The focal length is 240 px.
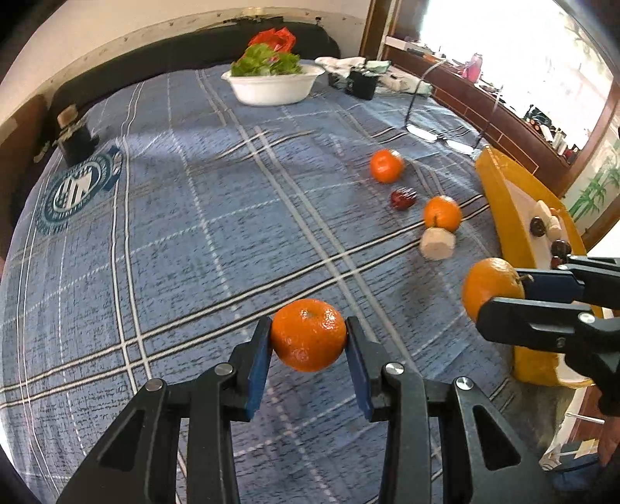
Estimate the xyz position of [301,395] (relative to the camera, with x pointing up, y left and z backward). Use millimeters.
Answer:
(-77, 4, -120)

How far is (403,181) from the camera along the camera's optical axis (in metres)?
0.233

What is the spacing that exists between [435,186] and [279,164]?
0.569 ft

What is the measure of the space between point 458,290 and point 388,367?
13.4cm

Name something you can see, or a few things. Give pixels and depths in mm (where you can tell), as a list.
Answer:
- dark red date [403,199]: 202 mm
- red bag [273,39]
- yellow-rimmed white tray [504,194]: 193 mm
- deep orange tangerine [308,334]: 99 mm
- black cup [362,84]: 345 mm
- small dark jar [76,136]

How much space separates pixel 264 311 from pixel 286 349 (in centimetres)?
5.0

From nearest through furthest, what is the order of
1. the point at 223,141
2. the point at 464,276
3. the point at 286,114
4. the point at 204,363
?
the point at 204,363 → the point at 464,276 → the point at 223,141 → the point at 286,114

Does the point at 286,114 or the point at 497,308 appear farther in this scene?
the point at 286,114

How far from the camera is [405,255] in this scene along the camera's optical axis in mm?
183

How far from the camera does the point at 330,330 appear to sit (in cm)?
10.2

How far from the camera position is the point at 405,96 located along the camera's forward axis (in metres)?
0.415

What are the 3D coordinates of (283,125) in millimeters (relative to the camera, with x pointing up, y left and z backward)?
(169, 33, -264)

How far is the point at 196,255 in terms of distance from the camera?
0.159 m

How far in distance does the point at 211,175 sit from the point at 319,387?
203 millimetres

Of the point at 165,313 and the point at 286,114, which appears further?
the point at 286,114

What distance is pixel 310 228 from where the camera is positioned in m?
0.185

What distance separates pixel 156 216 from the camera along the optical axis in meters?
0.173

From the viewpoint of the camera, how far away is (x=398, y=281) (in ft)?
0.553
